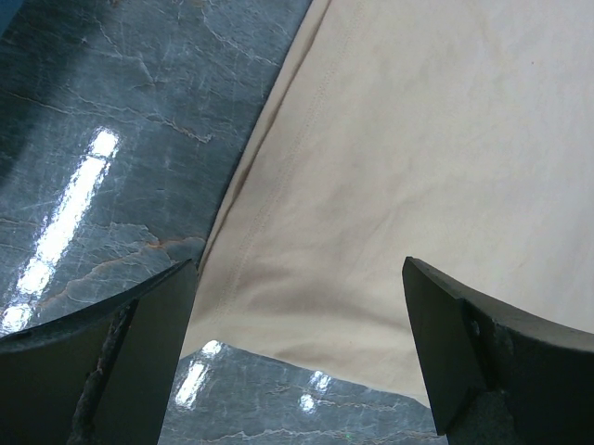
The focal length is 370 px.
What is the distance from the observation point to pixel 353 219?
248 mm

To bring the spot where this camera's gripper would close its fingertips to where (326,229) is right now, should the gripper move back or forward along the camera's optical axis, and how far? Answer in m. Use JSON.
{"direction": "forward", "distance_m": 0.093}

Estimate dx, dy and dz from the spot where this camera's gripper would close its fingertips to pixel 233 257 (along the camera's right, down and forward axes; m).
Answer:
(-0.040, 0.002, 0.072)

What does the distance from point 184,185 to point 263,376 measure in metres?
0.135

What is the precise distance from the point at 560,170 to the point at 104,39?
0.359 meters

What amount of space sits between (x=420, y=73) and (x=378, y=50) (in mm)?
37

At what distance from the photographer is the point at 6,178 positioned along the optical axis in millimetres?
174

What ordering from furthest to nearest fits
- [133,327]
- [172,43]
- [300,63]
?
[300,63] → [172,43] → [133,327]

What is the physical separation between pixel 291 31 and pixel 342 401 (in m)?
0.255

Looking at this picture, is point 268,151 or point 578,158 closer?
point 268,151

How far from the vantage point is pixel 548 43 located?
11.51 inches

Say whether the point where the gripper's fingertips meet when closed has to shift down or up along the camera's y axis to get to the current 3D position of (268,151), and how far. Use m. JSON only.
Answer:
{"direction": "up", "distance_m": 0.062}

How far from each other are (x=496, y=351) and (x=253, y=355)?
7.24 inches

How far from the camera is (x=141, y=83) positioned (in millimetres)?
189

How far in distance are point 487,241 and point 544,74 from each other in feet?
0.475

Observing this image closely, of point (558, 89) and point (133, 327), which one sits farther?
point (558, 89)

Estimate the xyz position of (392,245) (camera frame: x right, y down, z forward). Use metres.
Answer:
(0.065, 0.015, 0.263)

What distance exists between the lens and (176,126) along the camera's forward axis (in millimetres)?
199

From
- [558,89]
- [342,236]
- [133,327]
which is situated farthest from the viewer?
[558,89]

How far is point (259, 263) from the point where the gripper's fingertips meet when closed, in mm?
83

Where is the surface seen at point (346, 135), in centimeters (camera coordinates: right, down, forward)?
(2.9, -5.7, 23.7)

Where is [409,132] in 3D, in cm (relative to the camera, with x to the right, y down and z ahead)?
(7.6, -6.5, 25.5)

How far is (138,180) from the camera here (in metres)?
0.196

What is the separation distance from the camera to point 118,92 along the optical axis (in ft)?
0.610

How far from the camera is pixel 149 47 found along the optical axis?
0.188 m

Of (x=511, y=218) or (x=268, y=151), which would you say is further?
(x=511, y=218)

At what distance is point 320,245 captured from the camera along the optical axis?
242mm
